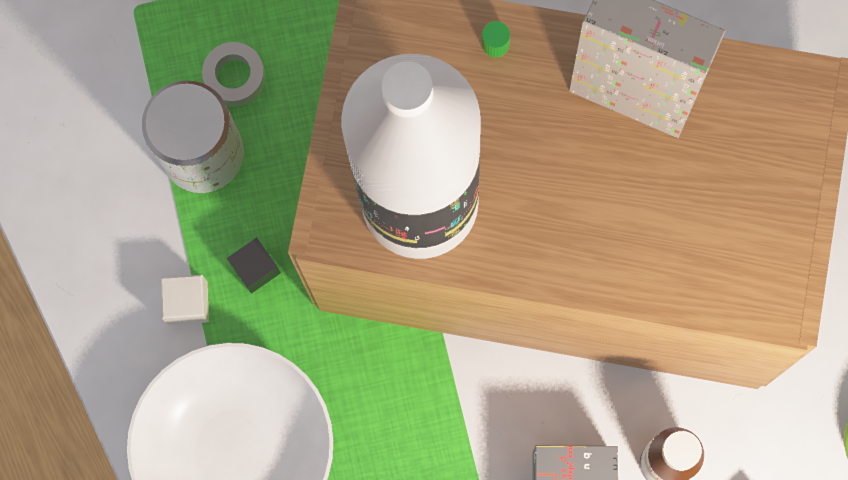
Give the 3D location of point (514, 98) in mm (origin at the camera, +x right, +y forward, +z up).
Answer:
(69, 1418, 108)

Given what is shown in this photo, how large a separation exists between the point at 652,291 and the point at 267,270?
37.8 centimetres

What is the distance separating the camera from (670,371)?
5.254 feet

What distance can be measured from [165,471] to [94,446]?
820 millimetres

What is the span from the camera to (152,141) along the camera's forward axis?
1.55 m

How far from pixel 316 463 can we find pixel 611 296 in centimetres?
33.8

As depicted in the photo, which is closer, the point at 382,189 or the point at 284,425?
the point at 382,189

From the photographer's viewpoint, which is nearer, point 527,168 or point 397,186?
point 397,186

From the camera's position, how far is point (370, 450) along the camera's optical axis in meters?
1.61

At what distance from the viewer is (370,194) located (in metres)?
1.23

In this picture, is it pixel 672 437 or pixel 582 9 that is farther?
pixel 582 9

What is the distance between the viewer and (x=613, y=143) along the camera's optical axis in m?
1.41

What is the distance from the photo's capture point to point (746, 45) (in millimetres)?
1422

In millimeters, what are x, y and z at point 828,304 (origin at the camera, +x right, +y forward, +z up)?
(353, 1626, -56)

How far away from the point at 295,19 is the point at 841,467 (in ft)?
2.05

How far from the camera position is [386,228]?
1.31m

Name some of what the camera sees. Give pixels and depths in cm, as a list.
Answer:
- block (184, 299): 160.1 cm

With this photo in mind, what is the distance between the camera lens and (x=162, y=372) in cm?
157.9
